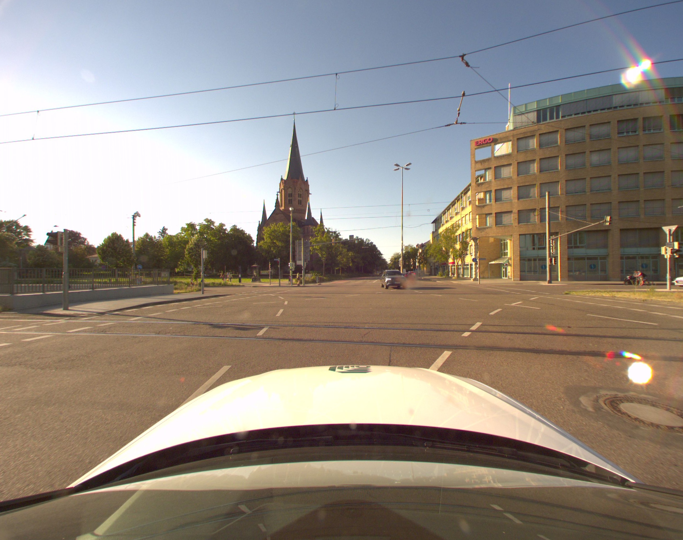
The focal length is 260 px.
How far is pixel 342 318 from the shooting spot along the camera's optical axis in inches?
320

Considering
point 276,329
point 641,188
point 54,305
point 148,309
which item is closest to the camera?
point 276,329

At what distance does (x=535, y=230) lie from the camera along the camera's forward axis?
120 ft

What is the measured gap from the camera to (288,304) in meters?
11.9

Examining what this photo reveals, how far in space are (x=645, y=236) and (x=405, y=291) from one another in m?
37.3

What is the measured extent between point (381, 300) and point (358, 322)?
5507 millimetres

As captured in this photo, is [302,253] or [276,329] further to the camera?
[302,253]

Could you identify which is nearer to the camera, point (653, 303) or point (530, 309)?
point (530, 309)

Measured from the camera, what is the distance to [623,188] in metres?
33.3

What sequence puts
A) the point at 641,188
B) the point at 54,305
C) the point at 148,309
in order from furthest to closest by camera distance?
the point at 641,188 > the point at 54,305 > the point at 148,309

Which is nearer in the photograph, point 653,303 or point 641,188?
point 653,303

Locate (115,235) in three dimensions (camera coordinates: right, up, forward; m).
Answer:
(-35.86, 5.09, 39.66)

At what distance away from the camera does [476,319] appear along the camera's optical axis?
7.69m

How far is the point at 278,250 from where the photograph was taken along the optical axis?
63.5 m

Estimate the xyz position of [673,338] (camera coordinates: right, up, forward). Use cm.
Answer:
(702, -149, 549)

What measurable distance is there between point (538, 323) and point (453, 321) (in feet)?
7.37

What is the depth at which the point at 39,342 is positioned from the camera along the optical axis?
19.6 feet

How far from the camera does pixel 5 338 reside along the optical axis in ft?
20.7

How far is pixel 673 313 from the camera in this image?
816 cm

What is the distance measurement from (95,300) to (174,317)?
8979mm

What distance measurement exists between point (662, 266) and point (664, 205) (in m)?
7.67

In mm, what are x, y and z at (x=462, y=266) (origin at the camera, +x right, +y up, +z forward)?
(27428, 502, 60199)

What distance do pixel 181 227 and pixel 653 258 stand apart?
103m
